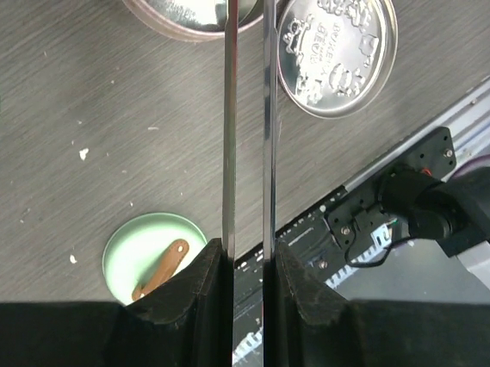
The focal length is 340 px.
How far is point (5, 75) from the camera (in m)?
0.258
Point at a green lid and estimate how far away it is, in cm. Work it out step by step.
Position in the image: (133, 250)
Opposite edges: (105, 278), (190, 222)
Apparent size = sqrt((190 - 105)^2 + (278 - 222)^2) = 102 px
Real size: about 9.9 cm
Depth = focal length * real size / apparent size = 340 * 9.9 / 102 = 33.0 cm
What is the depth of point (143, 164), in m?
0.320
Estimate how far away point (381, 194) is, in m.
0.418
